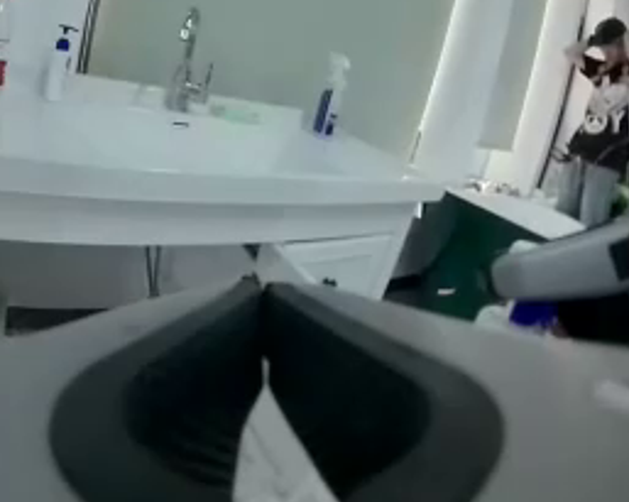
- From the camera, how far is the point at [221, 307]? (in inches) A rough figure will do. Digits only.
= 4
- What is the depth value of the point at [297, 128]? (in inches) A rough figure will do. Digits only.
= 39
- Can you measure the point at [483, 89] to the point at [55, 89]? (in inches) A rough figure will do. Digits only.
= 70
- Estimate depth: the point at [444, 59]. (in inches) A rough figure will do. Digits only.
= 63
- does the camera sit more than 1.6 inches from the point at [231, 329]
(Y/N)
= Y.
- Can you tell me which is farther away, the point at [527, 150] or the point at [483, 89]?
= point at [527, 150]
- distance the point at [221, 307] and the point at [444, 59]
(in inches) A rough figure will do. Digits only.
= 74
